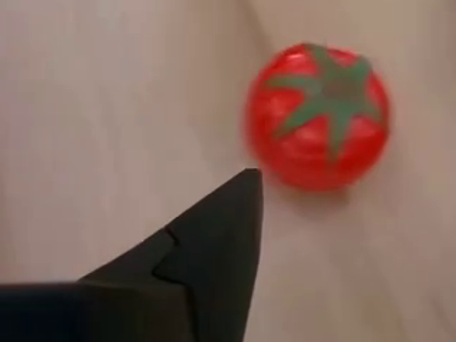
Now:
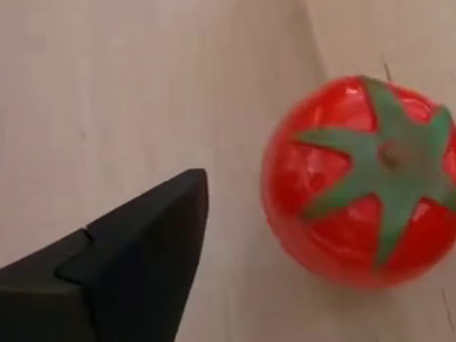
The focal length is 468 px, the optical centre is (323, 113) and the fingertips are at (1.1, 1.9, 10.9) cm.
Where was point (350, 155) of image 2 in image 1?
[302, 92]
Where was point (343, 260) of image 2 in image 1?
[308, 164]
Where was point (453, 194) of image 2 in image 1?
[376, 111]
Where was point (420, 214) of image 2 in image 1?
[356, 126]
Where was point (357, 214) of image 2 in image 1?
[314, 129]
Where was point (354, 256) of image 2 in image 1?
[316, 159]
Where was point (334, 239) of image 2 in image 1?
[300, 149]
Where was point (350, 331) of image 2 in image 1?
[323, 234]
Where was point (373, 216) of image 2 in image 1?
[324, 129]
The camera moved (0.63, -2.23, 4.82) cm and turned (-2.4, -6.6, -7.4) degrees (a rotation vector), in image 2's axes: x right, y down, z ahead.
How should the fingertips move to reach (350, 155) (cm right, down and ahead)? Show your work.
Match in image 1: (302, 92)
Lens distortion: small
With the camera's turn undone = (302, 92) rotated by (2.4, 6.6, 7.4) degrees = (360, 73)
Shift in y = 73 - 155 = -82 px
Pixels from centre = 73 - 113 = -40 px
Depth = (focal length * move down - pixels from centre * move ahead) / shift = (468 * (-2.23) - (-40) * 4.82) / (-82) = (-1043.64 - (-192.8)) / (-82) = -850.84 / (-82) = 10.4 cm
Right of the camera = (x - centre x) * depth / focal length = (350 - 323) * 10.4 / 468 = 0.6 cm
Down from the camera = (y - centre y) * depth / focal length = (155 - 113) * 10.4 / 468 = 0.9 cm
From the fingertips = (right, down, depth) - fingertips = (0.6, 0.9, 10.4) - (1.1, 1.9, 10.9) = (-0.5, -1.0, -0.5) cm
If I closed now, would that point be between the fingertips? maybe
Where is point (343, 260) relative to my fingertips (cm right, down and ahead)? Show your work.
Match in image 1: (308, 164)
Lens distortion: small
With the camera's turn undone = (308, 164) rotated by (2.4, 6.6, 7.4) degrees = (357, 145)
Shift in y = 145 - 260 = -115 px
Pixels from centre = 145 - 113 = 32 px
Depth = (focal length * move down - pixels from centre * move ahead) / shift = (468 * (-2.23) - 32 * 4.82) / (-115) = (-1043.64 - 154.24) / (-115) = -1197.88 / (-115) = 10.4 cm
Right of the camera = (x - centre x) * depth / focal length = (343 - 323) * 10.4 / 468 = 0.4 cm
Down from the camera = (y - centre y) * depth / focal length = (260 - 113) * 10.4 / 468 = 3.3 cm
From the fingertips = (right, down, depth) - fingertips = (0.4, 3.3, 10.4) - (1.1, 1.9, 10.9) = (-0.7, 1.4, -0.5) cm
If I closed now, would that point be between the fingertips? maybe
